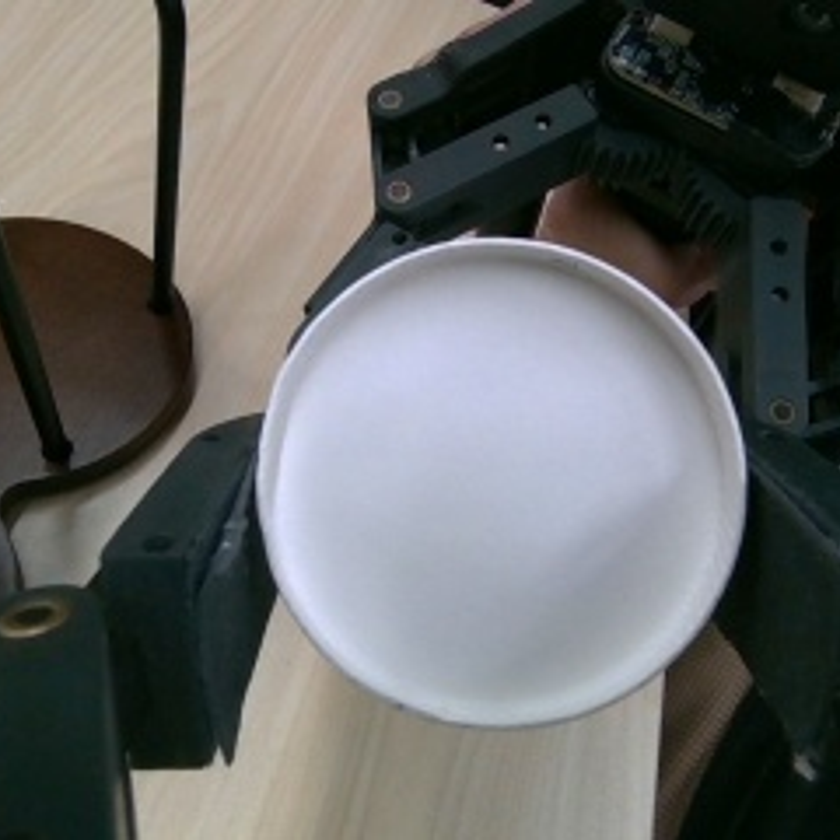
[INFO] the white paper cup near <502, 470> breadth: 2 in
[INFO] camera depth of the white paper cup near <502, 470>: 3 in
